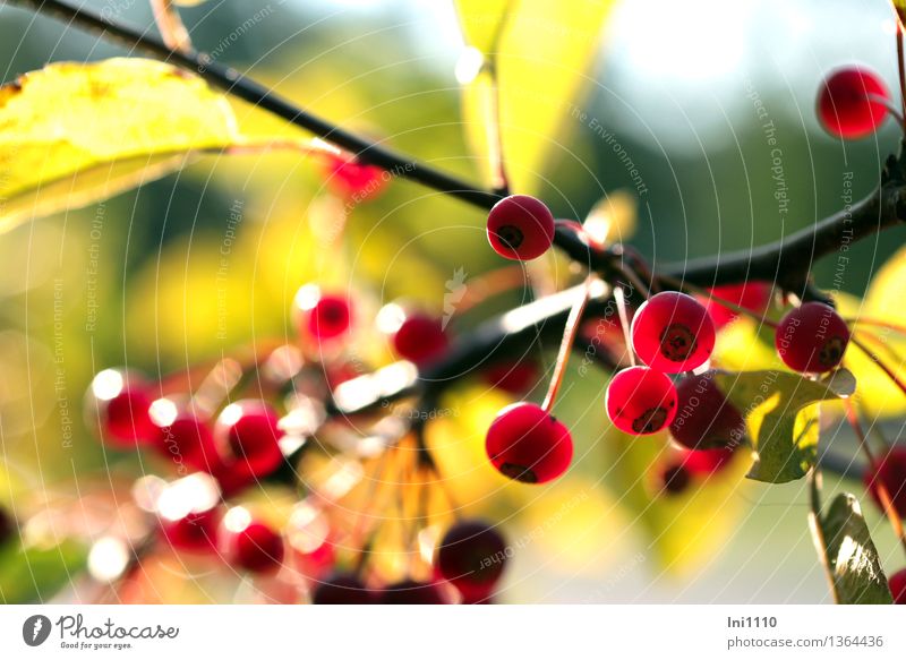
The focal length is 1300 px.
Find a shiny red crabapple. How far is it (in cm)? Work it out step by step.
Pixel: (529, 444)
Edge pixels: (490, 425), (569, 464)
Size in the image = sqrt((569 - 490)^2 + (464 - 425)^2) = 88 px
True size ≈ 1.1 cm
Depth = focal length * true size / size in the image = 1300 * 1.1 / 88 = 16.3 cm
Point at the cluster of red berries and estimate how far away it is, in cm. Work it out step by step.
Pixel: (452, 568)
Edge pixels: (314, 602), (506, 553)
Size in the image = sqrt((506 - 314)^2 + (602 - 553)^2) = 198 px
True size ≈ 2.7 cm
Depth = focal length * true size / size in the image = 1300 * 2.7 / 198 = 17.7 cm
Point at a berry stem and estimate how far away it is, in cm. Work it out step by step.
Pixel: (567, 344)
Edge pixels: (545, 411), (590, 275)
Size in the image = sqrt((590 - 545)^2 + (411 - 275)^2) = 143 px
True size ≈ 1.8 cm
Depth = focal length * true size / size in the image = 1300 * 1.8 / 143 = 16.4 cm
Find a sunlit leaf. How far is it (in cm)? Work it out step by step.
Pixel: (781, 417)
Edge pixels: (779, 482), (784, 371)
Size in the image = sqrt((784 - 779)^2 + (482 - 371)^2) = 111 px
True size ≈ 1.3 cm
Depth = focal length * true size / size in the image = 1300 * 1.3 / 111 = 15.2 cm
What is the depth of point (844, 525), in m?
0.16
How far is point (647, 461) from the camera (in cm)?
23.6
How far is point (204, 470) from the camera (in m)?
0.21
